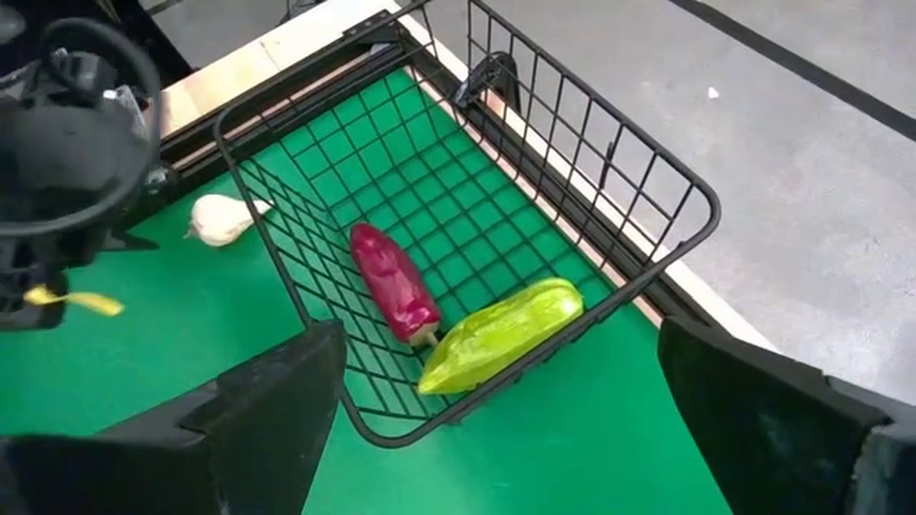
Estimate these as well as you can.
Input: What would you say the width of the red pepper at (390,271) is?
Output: 4.0 cm
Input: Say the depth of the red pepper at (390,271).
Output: 36.7 cm
